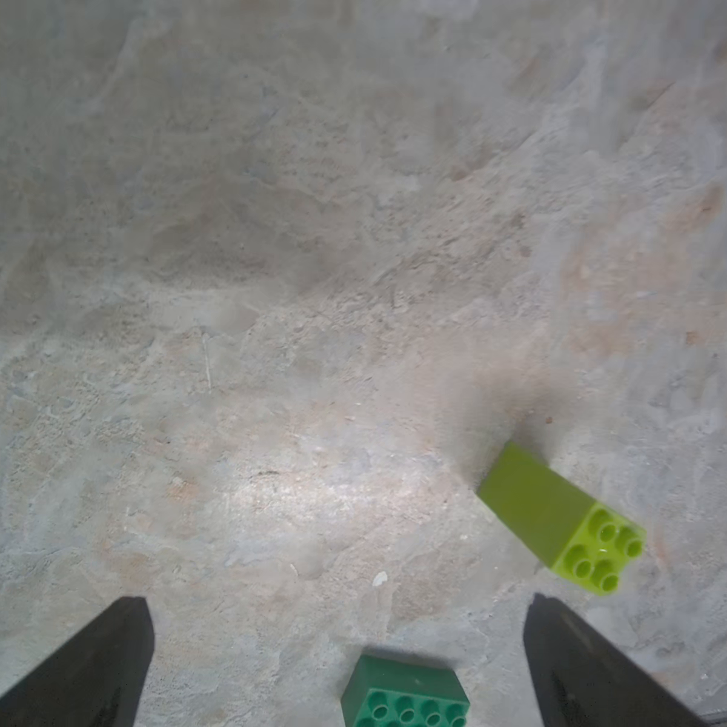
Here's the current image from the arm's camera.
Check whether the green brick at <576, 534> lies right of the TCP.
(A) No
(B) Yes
B
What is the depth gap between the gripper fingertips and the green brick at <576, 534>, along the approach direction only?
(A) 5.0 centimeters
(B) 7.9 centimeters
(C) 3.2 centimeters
A
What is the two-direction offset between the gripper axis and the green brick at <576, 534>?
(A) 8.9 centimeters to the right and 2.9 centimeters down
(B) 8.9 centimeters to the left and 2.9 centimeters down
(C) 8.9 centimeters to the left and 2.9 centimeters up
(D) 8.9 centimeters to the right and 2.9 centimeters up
A
